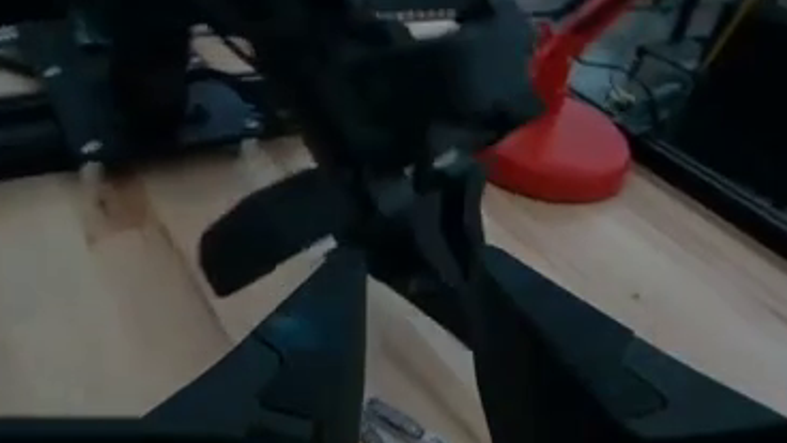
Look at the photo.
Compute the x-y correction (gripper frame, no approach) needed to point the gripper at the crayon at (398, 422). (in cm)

1.0 to the right, then 16.4 down

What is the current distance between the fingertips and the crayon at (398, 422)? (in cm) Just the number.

22.4

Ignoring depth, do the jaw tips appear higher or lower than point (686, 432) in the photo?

higher

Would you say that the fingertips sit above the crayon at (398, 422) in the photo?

yes

